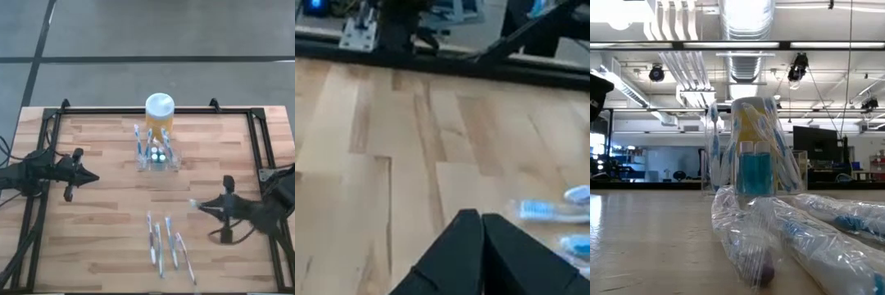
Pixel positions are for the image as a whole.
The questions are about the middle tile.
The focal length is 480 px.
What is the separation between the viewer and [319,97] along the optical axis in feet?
1.847

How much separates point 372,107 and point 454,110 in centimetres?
10.2

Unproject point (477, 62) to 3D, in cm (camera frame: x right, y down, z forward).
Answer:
(5.2, -12.8, 71.5)

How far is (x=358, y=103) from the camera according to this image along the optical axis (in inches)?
22.21

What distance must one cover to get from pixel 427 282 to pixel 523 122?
0.535 metres

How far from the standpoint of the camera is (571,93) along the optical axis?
0.725m

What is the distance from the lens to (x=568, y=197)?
1.450ft

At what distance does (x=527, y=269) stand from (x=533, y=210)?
34.3 centimetres

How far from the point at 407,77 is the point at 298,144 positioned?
25.2 cm

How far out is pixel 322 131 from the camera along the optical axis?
489 millimetres

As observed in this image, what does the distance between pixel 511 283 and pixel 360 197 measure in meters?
0.323

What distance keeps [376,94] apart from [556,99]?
0.268 m

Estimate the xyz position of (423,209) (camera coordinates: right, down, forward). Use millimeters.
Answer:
(-16, 50, 385)

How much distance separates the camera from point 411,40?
689 millimetres

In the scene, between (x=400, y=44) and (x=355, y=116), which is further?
(x=400, y=44)

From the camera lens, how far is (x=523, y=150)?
52.5 cm

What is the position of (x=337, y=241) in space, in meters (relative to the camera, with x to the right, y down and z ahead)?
(-0.074, 0.065, 0.330)

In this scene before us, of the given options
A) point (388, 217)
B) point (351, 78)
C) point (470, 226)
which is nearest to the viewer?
point (470, 226)

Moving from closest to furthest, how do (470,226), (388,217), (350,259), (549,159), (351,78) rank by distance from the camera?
(470,226) → (350,259) → (388,217) → (549,159) → (351,78)

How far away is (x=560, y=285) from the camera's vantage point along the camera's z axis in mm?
70

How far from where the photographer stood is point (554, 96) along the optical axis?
70.6 cm

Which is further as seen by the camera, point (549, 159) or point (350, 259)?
point (549, 159)

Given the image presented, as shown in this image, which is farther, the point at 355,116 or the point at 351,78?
the point at 351,78
